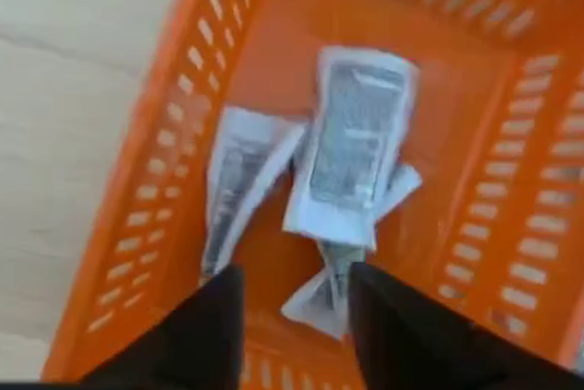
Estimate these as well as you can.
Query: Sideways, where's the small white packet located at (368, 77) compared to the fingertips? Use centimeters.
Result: right by 2.6 cm
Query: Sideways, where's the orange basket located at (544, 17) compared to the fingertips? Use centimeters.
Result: right by 7.5 cm
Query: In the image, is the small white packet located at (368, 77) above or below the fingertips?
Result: above
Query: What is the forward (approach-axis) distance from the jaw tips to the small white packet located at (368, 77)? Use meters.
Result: 0.055 m
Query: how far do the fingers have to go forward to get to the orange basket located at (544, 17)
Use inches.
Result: 2.1 in
